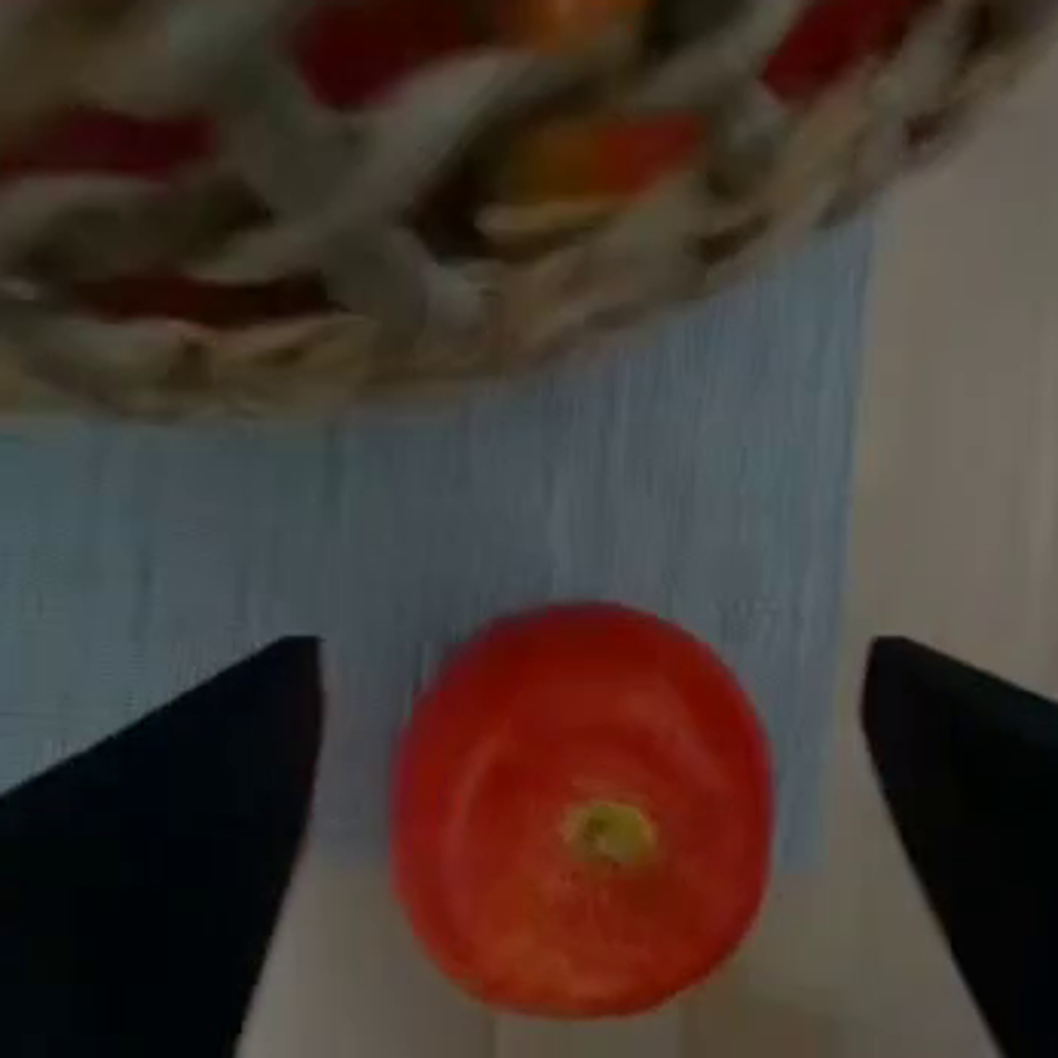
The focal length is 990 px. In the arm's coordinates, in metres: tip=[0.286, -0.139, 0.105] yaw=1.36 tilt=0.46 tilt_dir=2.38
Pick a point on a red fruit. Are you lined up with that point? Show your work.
Red fruit: at (582, 805)
Going straight down, the gripper lands at: (468, 637)
Gap right in the picture ≈ 0.016 m
Gap up in the picture ≈ -0.027 m
Picture right, in the arm's axes = (cos(yaw), sin(yaw)) = (cos(1.36), sin(1.36)) = (0.209, 0.978)
Picture up, in the arm's axes = (-sin(yaw), cos(yaw)) = (-0.978, 0.209)
Move = gap right × picture right + gap up × picture up = 0.016 × (0.209, 0.978) + (-0.027) × (-0.978, 0.209) = (0.030, 0.010) m
Target = tip + move = (0.286, -0.139) + (0.030, 0.010) = (0.316, -0.129) m
Distance to move = √(0.030² + 0.010²) = 0.032 m
Lined up (within 0.02 m)? 0.032 ≥ 0.02, so no
